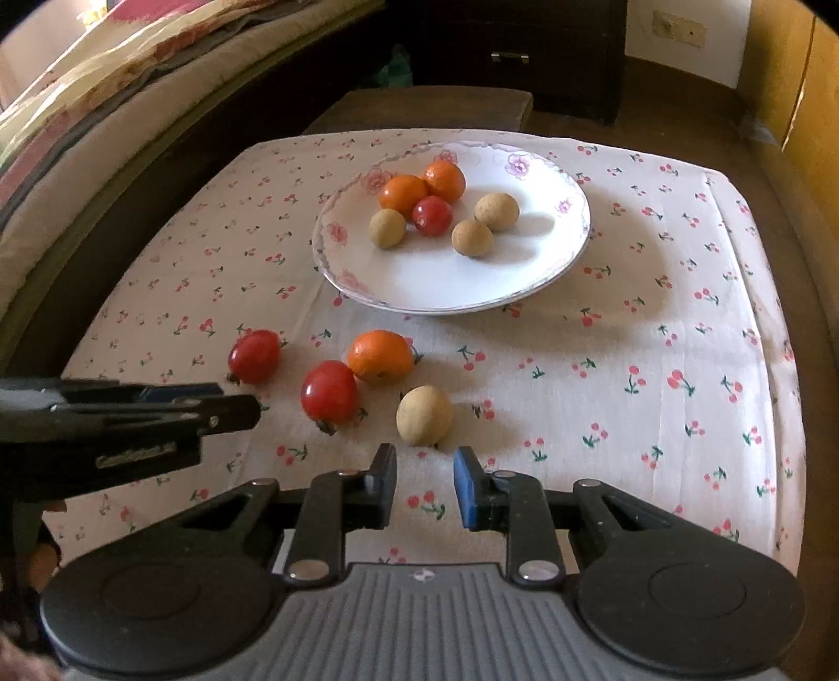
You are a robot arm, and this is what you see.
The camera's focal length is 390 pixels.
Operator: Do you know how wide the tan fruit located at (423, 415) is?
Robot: The breadth of the tan fruit located at (423, 415) is about 2.8 cm.
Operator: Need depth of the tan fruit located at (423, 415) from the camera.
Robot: Looking through the camera, the tan fruit located at (423, 415) is about 18.6 cm away.
